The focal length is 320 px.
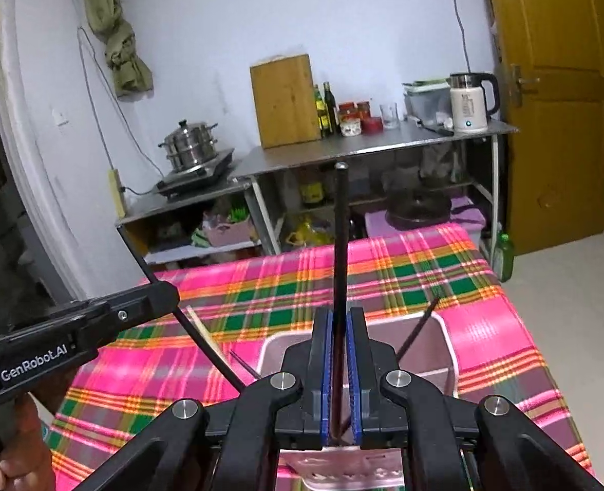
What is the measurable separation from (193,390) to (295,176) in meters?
1.283

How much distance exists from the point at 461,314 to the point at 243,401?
1.298 feet

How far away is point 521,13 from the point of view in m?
0.810

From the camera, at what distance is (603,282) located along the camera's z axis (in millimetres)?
1024

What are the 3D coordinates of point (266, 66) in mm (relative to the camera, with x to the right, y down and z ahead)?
(-195, -887, 1396)

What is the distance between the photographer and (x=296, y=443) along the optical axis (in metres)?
0.068

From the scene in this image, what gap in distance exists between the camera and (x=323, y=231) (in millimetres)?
1730

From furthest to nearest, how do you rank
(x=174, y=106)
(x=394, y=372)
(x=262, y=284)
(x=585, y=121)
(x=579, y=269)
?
1. (x=174, y=106)
2. (x=579, y=269)
3. (x=585, y=121)
4. (x=262, y=284)
5. (x=394, y=372)

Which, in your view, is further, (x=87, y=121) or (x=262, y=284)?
(x=87, y=121)

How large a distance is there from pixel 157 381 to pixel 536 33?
1706 mm

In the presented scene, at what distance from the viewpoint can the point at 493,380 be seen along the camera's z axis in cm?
28.5

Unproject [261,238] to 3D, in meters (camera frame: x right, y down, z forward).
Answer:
(-0.181, -0.029, 1.393)

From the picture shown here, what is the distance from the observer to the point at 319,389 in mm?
78

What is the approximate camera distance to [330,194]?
1599 mm

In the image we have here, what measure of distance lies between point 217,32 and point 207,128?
559mm

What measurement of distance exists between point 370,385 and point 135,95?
1.975 metres

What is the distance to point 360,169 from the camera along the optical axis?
4.983 feet

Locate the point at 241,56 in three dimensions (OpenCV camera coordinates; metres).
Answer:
(-0.334, -0.964, 1.401)

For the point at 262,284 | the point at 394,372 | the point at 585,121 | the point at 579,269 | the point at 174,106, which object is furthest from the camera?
the point at 174,106

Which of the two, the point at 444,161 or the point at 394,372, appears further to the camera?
the point at 444,161

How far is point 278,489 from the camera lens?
0.838 feet

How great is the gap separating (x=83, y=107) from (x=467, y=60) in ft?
6.316
